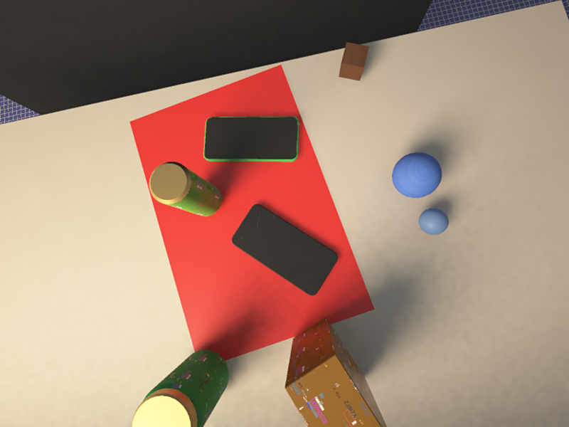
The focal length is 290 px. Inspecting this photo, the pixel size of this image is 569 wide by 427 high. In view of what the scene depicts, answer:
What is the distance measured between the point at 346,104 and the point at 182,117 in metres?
0.281

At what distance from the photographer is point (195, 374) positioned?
1.183 ft

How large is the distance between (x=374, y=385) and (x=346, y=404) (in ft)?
0.589

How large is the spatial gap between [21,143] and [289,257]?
0.526 meters

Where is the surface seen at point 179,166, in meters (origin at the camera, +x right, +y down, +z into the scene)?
(-0.126, -0.057, 0.346)

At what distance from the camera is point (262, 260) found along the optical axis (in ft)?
1.473

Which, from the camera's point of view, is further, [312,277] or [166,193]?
[312,277]

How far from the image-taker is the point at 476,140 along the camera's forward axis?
0.455m

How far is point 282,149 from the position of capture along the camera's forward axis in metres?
0.469

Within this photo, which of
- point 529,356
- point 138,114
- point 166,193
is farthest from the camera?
point 138,114

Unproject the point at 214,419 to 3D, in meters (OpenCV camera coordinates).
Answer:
(-0.106, 0.311, 0.434)

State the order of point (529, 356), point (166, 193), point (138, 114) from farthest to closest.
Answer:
1. point (138, 114)
2. point (529, 356)
3. point (166, 193)

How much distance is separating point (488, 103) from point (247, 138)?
39.2cm

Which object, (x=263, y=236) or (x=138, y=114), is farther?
(x=138, y=114)

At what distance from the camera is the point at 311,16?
822mm

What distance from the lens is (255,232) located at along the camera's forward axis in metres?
0.455

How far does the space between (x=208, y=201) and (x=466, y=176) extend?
39.7cm

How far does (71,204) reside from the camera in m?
0.496

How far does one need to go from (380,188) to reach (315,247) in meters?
0.139

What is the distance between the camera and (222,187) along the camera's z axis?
18.81 inches

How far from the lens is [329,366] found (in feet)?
0.916

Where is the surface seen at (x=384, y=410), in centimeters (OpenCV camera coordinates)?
(14.5, 28.5, 41.7)

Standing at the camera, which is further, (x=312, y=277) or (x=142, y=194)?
(x=142, y=194)
